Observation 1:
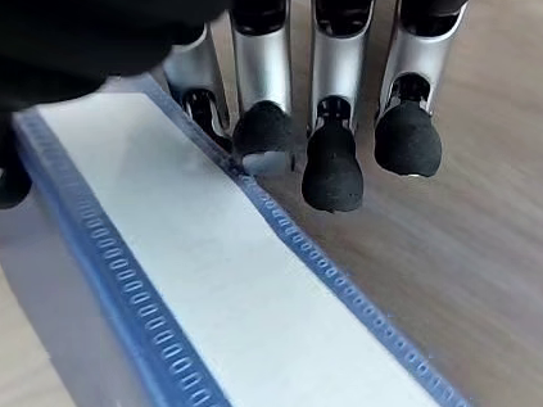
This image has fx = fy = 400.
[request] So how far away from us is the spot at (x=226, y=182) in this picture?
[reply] 101 mm.
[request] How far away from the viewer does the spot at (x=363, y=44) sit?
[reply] 113 mm.
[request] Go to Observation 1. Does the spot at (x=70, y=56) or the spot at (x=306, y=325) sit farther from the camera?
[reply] The spot at (x=306, y=325).
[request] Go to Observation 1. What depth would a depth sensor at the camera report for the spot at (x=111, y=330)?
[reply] 78 mm.
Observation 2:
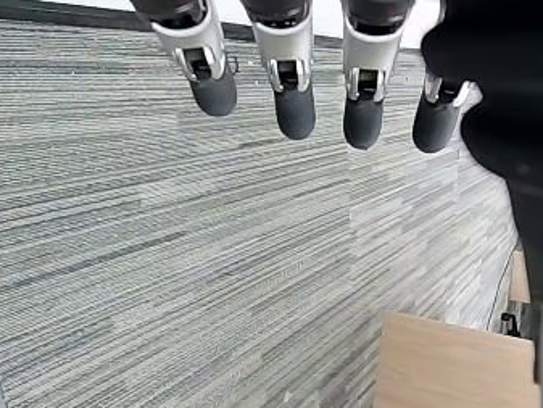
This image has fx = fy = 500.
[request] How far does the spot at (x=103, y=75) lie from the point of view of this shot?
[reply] 784 mm.
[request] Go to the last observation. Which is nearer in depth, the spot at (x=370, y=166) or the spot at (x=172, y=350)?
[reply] The spot at (x=172, y=350).
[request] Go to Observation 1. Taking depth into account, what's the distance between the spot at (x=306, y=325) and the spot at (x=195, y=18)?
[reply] 62 mm.
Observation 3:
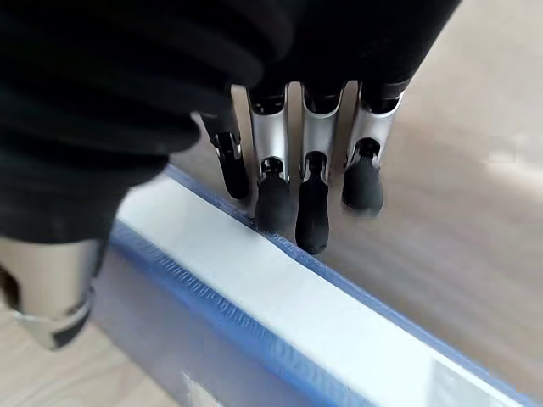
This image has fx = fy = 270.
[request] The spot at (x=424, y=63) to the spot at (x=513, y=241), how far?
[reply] 101 mm.
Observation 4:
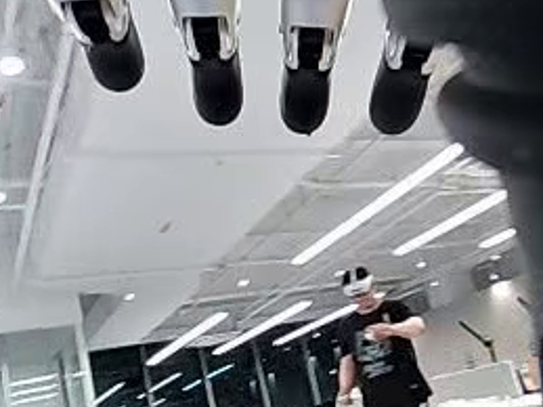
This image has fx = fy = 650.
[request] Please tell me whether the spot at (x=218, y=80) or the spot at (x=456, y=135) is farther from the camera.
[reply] The spot at (x=218, y=80).
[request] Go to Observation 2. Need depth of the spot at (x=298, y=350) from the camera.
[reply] 1223 mm.
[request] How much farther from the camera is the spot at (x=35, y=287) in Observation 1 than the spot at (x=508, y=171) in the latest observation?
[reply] 111 mm.
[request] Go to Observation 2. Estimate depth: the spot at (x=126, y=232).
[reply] 821 mm.
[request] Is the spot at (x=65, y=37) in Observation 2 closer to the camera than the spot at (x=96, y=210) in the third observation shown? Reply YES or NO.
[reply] NO.
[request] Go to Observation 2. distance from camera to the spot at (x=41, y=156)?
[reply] 717 mm.
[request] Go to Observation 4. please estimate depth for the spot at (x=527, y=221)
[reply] 64 mm.
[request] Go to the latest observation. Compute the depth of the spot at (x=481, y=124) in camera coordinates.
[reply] 63 mm.
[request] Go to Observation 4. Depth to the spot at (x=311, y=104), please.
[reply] 200 mm.
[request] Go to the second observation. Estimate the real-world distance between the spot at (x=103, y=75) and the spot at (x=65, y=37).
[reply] 66 mm.
